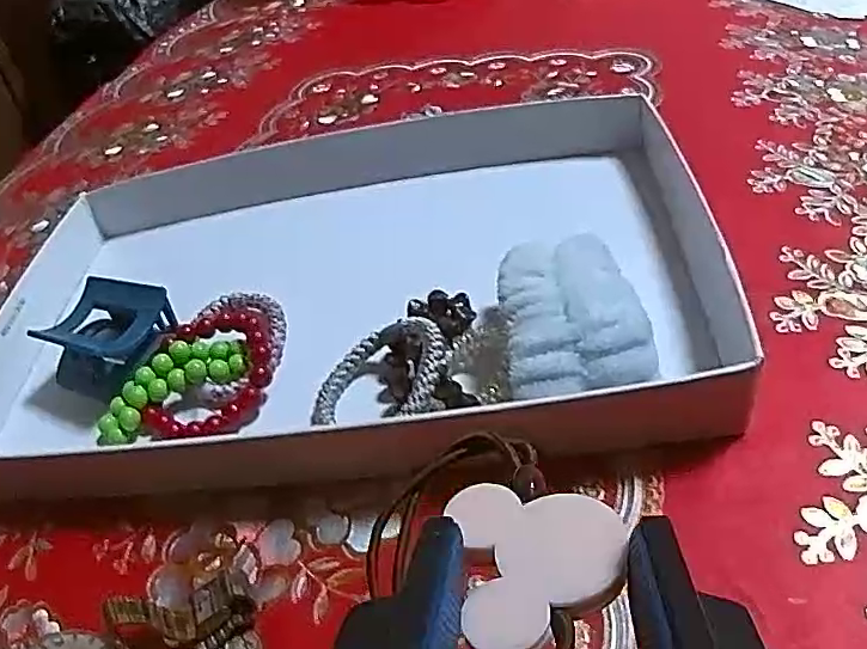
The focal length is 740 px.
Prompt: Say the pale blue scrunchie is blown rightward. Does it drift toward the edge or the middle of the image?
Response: the edge

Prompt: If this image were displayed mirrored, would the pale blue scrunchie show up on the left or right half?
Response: left

